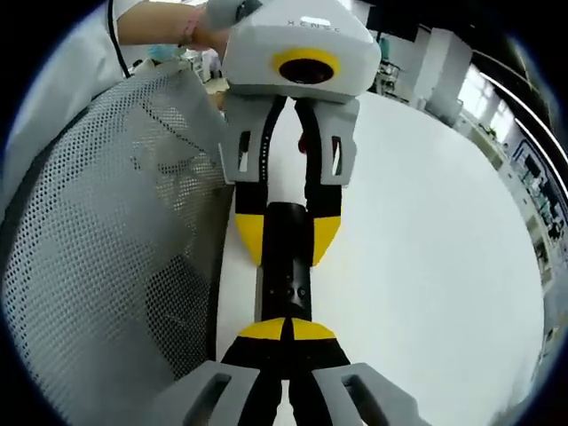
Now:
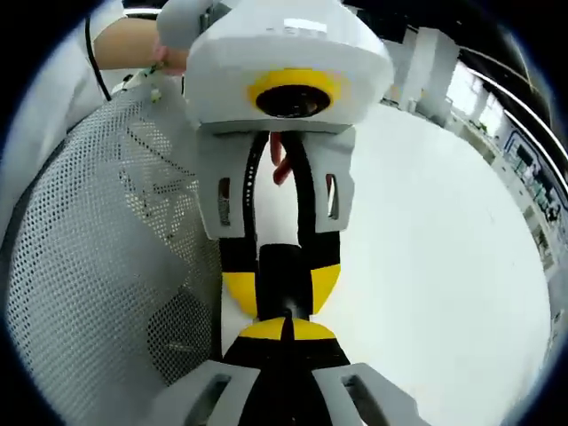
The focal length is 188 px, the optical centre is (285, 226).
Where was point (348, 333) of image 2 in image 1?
[347, 292]
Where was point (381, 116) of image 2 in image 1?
[390, 111]
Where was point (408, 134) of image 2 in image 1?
[415, 128]
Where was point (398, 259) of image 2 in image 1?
[397, 232]
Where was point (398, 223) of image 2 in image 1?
[399, 201]
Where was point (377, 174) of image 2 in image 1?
[382, 157]
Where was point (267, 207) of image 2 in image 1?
[278, 172]
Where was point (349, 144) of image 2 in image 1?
[353, 113]
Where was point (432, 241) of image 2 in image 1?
[431, 223]
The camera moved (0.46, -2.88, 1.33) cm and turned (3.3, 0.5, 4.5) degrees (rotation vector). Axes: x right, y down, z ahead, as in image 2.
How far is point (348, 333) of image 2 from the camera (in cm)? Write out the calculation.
Same point in image 1: (347, 292)
Lens distortion: too large to triangulate
Estimated depth ≈ 13.4 cm
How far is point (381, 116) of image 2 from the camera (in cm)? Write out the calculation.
Same point in image 1: (390, 111)
Lens distortion: too large to triangulate
Estimated depth ≈ 44.6 cm
